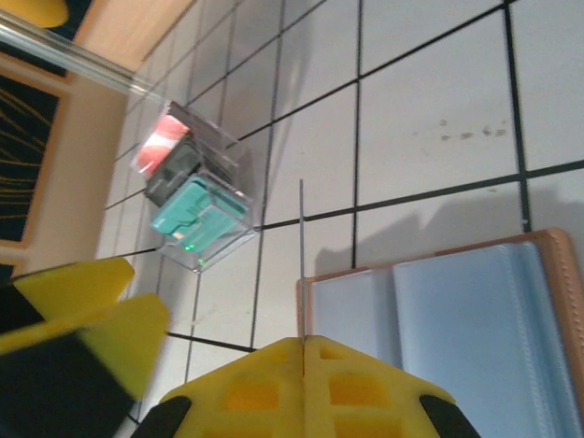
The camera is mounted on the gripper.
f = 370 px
Looking at this photo, what's the depth of pixel (x=438, y=280)? (in centimeters) Leave out the unit. 18.4
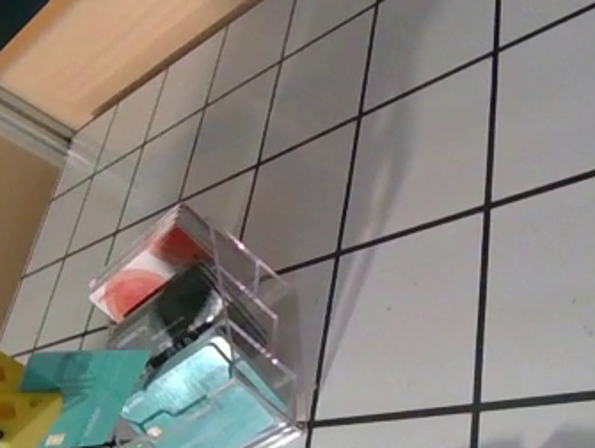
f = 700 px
Looking at this photo, what's the depth of pixel (x=317, y=272)? (in centimeters) Leave out the unit. 41.0
